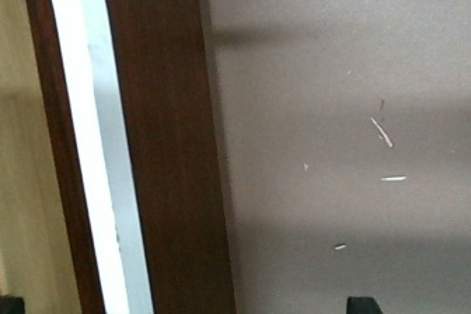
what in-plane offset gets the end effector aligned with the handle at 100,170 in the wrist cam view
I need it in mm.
Go 19 mm left and 49 mm up.
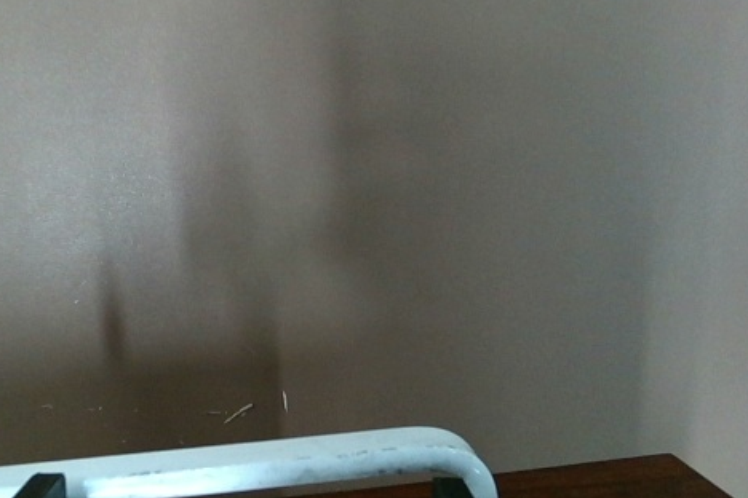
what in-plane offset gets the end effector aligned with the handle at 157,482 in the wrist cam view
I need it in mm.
Go 22 mm left and 8 mm up.
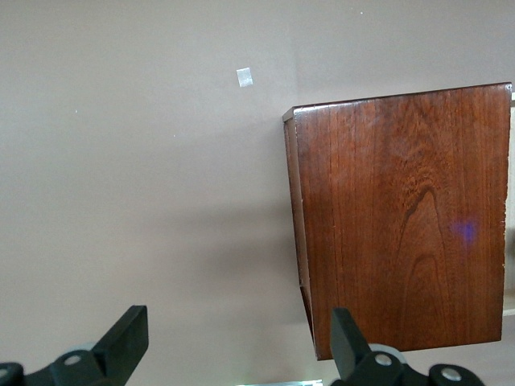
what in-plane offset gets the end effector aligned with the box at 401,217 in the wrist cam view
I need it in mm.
Go 187 mm right and 16 mm up.
